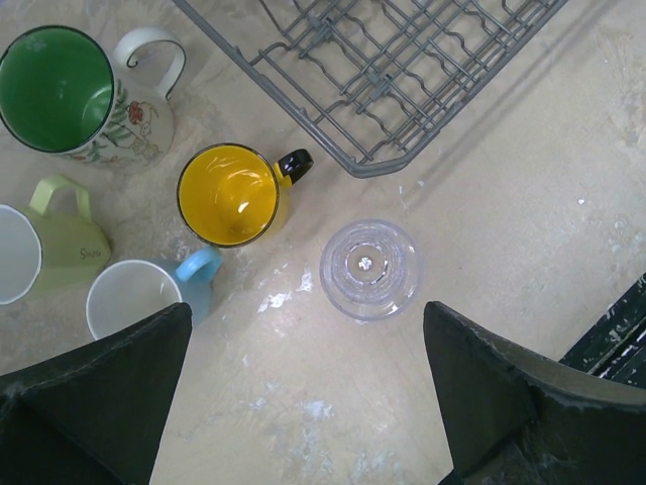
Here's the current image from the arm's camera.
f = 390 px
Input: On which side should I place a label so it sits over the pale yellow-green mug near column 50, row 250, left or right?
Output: Left
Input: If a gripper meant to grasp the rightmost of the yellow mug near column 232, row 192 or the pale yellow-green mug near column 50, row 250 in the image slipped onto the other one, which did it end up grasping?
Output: The pale yellow-green mug
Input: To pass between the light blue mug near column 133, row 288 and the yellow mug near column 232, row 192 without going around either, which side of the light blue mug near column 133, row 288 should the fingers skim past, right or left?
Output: Right
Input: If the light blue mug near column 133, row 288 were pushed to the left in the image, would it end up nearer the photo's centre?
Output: No
